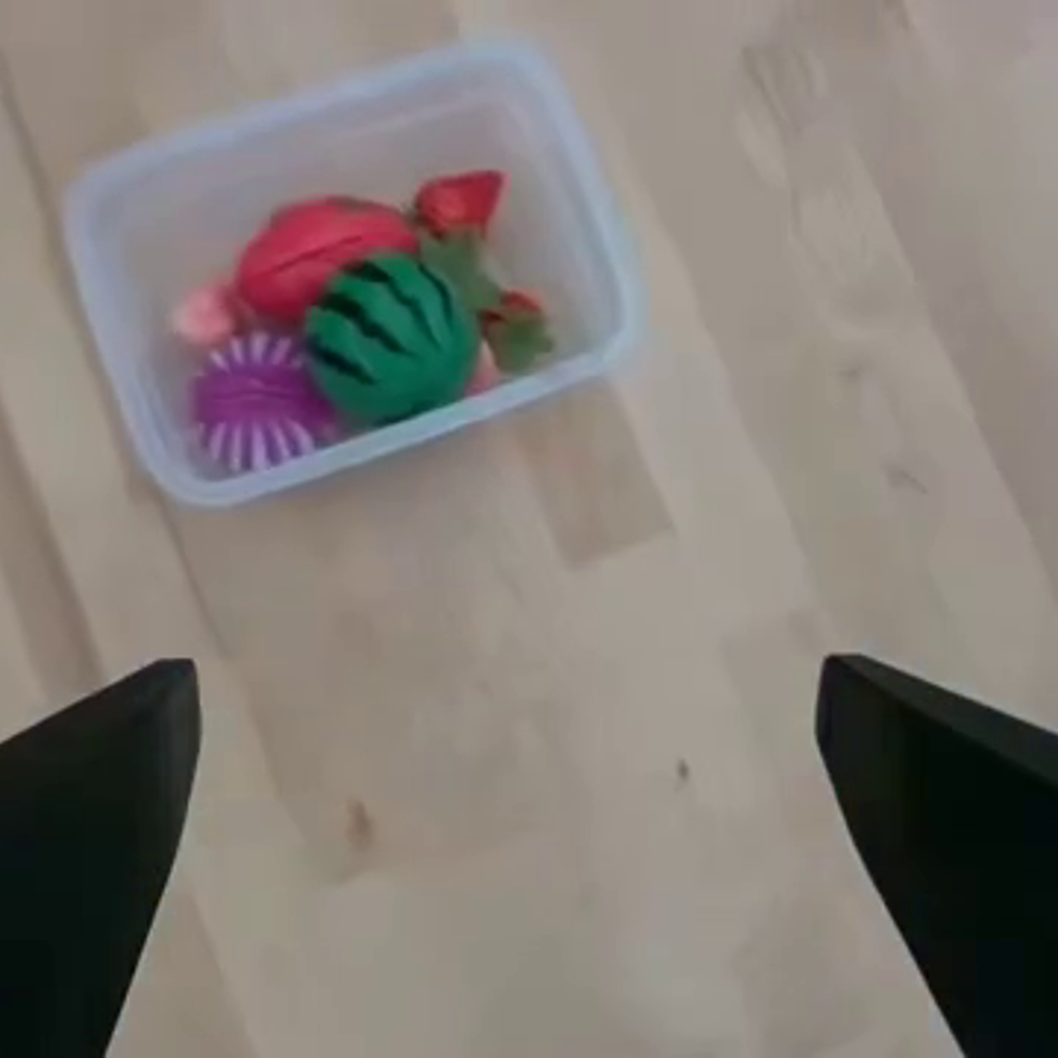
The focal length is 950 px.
With the camera unmoved, the horizontal direction the purple striped ball at (254,398) must move in to be centred is right.
For the green striped watermelon ball at (389,333) to end up where the purple striped ball at (254,398) is, the camera-frame move is 0.05 m left, 0.02 m down and 0.03 m forward.
